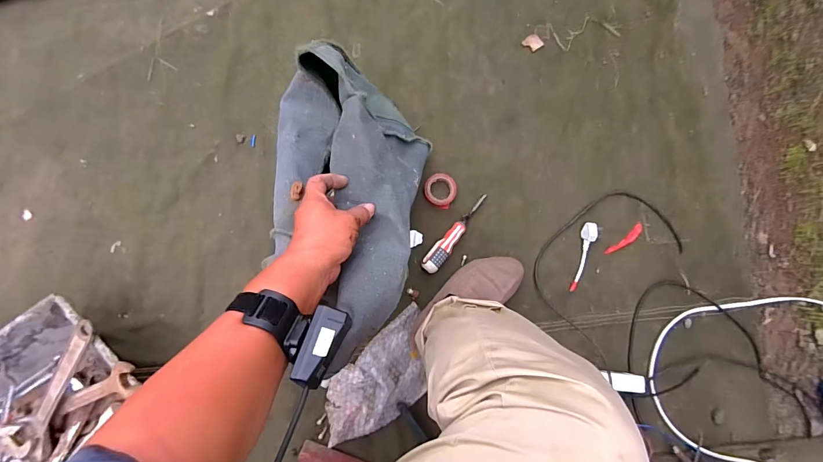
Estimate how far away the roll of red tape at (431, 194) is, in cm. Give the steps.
Opposite edges: (440, 172), (440, 208)
True span across the view ≈ 7.1 cm
Span in pixels = 208 − 172 = 36 px
Focal length ≈ 370 px
Depth = focal length × true span ÷ span in pixels = 370 × 7.1 ÷ 36 = 73.0 cm
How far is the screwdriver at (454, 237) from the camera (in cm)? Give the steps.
Opposite edges: (485, 194), (425, 271)
True span across the view ≈ 18.8 cm
Span in pixels = √((485 − 425)² + (271 − 194)²) = 98 px
Depth = focal length × true span ÷ span in pixels = 370 × 18.8 ÷ 98 = 71.0 cm
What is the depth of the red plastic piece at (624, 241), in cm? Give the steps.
Opposite edges: (606, 254), (641, 223)
True span across the view ≈ 9.9 cm
Span in pixels = √((641 − 606)² + (254 − 223)²) = 47 px
Depth = focal length × true span ÷ span in pixels = 370 × 9.9 ÷ 47 = 77.9 cm
